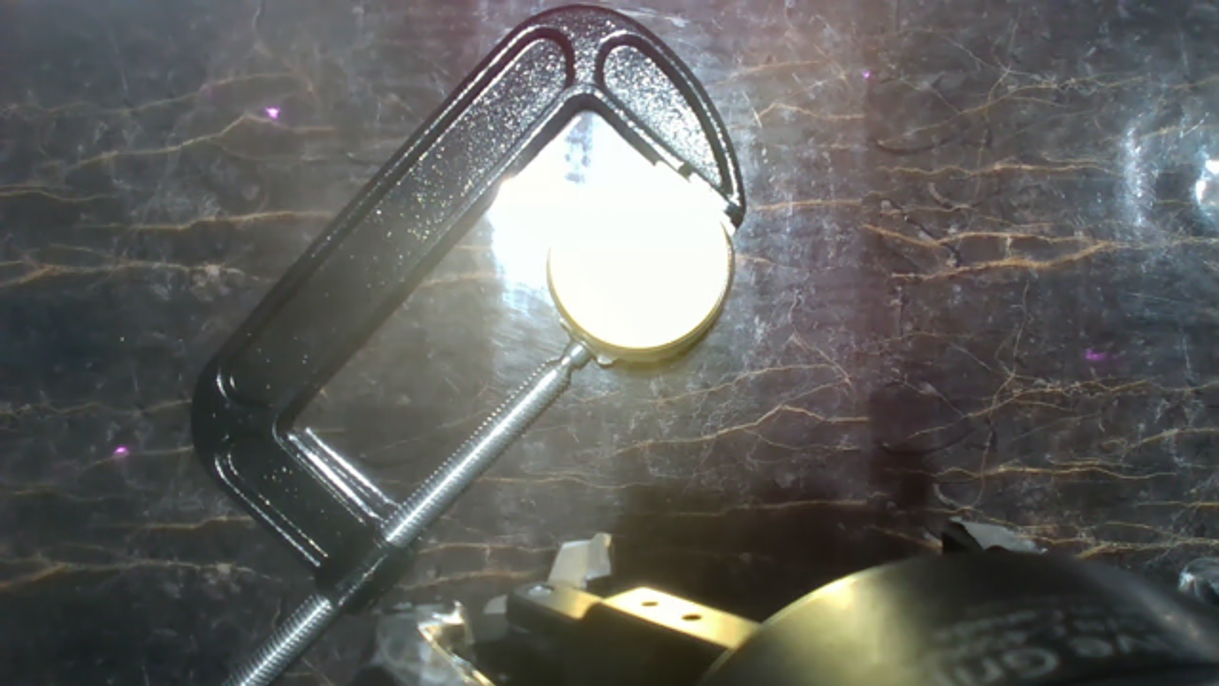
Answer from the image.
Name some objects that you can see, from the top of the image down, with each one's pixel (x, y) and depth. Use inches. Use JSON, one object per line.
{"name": "black metal c-clamp", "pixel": [557, 65], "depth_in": 16.2}
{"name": "round gold disc", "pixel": [642, 282], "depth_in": 13.2}

